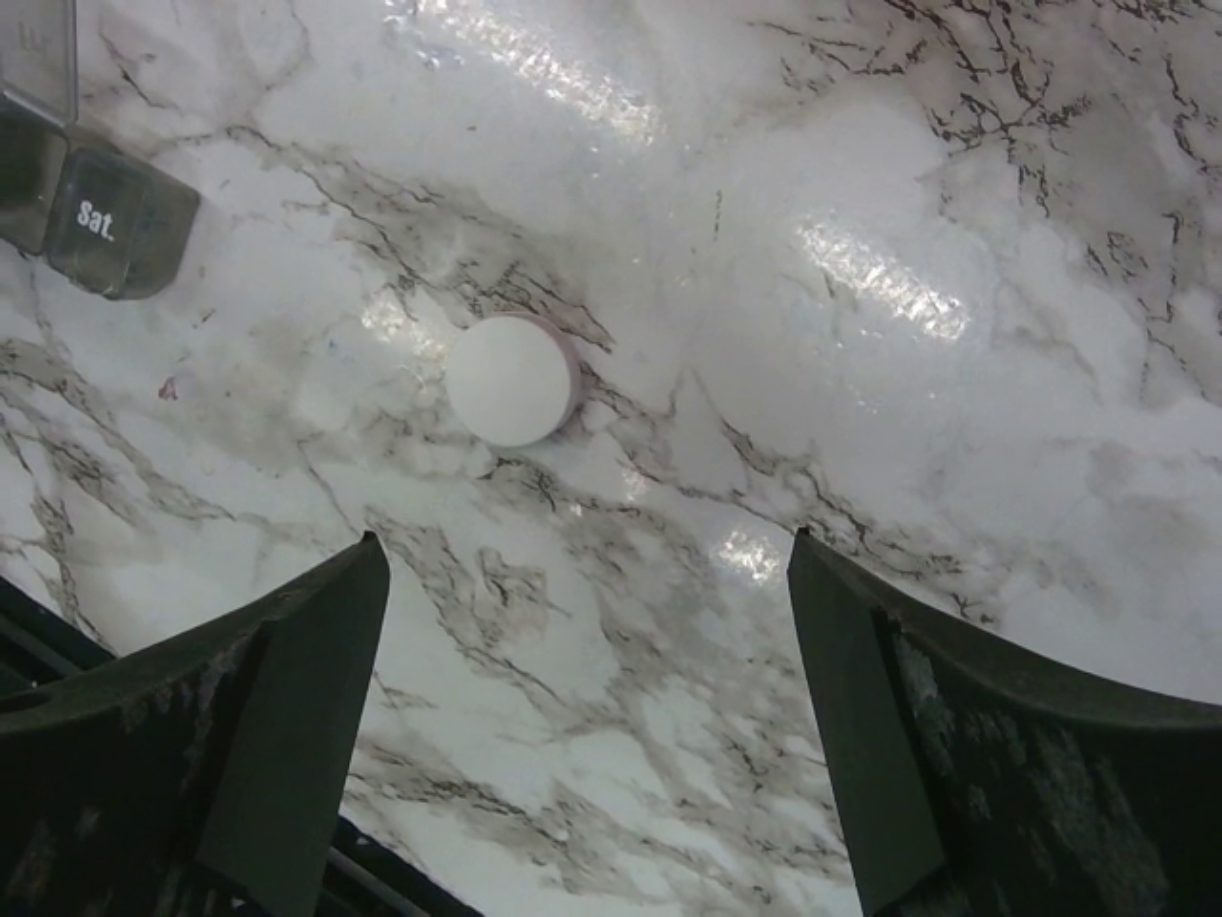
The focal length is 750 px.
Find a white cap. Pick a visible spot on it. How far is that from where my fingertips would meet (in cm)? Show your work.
Where the fingertips would meet: pixel (585, 561), depth ≈ 14.9 cm
White cap: pixel (510, 379), depth ≈ 22.0 cm
Forward = object depth - fingertip depth = 22.0 - 14.9 = 7.1 cm
Right of the fingertips ≈ -2.5 cm
Down from the fingertips ≈ -4.4 cm
Total distance = √(forward² + right² + down²) = √(7.1² + (-2.5)² + (-4.4)²) = 8.7 cm
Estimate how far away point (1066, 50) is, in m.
0.187
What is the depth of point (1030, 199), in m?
0.196
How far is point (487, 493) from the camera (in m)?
0.242
